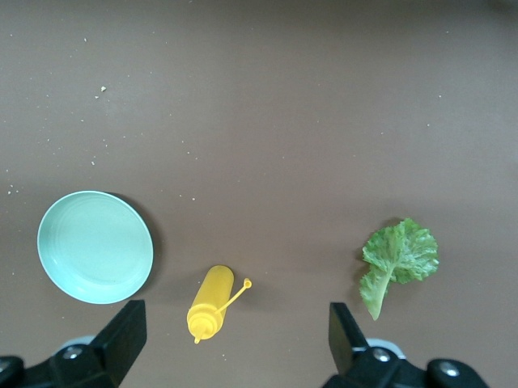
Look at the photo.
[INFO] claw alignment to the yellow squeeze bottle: left: 5.8 cm, then down: 12.1 cm
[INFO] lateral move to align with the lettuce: right: 24.1 cm
